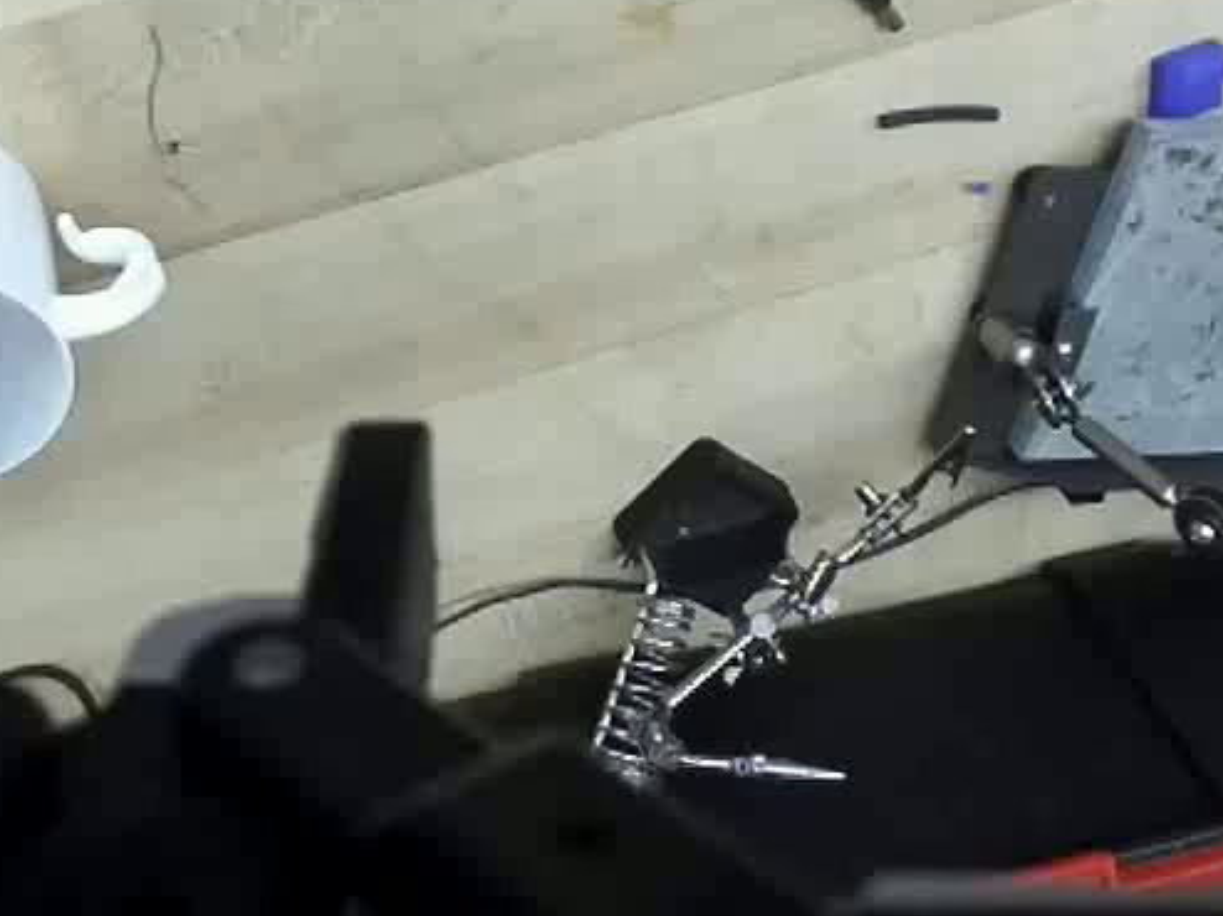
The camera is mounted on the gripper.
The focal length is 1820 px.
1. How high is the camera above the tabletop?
494 millimeters.
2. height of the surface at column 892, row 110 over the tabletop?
0 millimeters.
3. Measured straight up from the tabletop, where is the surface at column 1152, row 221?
25 millimeters.
